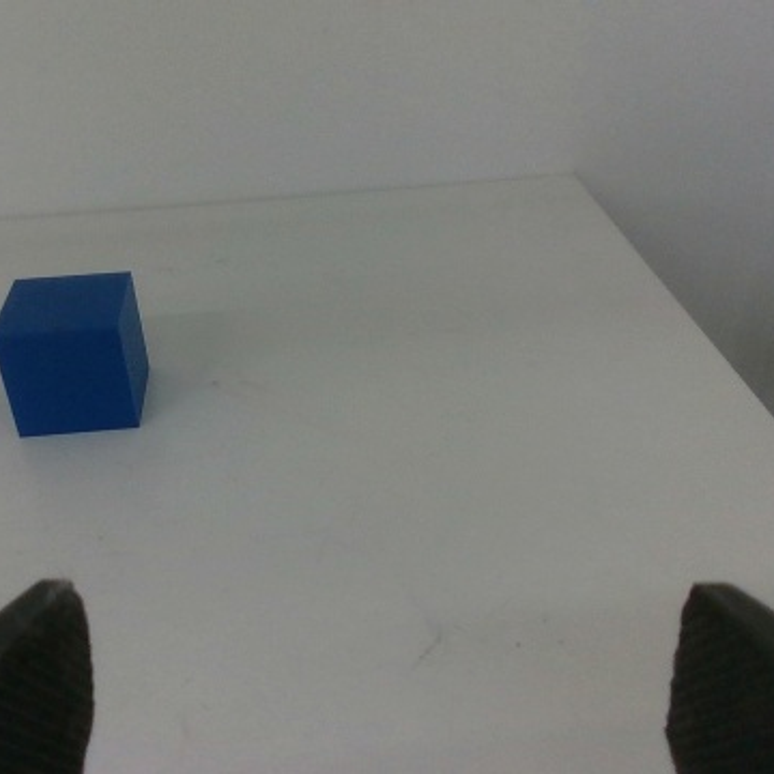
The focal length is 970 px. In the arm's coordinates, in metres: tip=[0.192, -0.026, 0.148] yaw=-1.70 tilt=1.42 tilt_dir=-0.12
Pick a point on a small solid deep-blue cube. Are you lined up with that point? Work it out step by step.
Small solid deep-blue cube: at (72, 353)
Going straight down, the gripper lands: below the image
Error right in the image ≈ -0.116 m
Error up in the image ≈ 0.260 m
Image right, in the arm's axes = (cos(yaw), sin(yaw)) = (cos(-1.70), sin(-1.70)) = (-0.129, -0.992)
Image up, in the arm's axes = (-sin(yaw), cos(yaw)) = (0.992, -0.129)
Move = error right * image right + error up * image up = -0.116 * (-0.129, -0.992) + 0.260 * (0.992, -0.129) = (0.273, 0.082) m
New position = tip + move = (0.192, -0.026) + (0.273, 0.082) = (0.465, 0.056) m
Distance to move = sqrt(0.273^2 + 0.082^2) = 0.285 m
Lined up (within 0.02 m)? 0.285 >= 0.02, so no
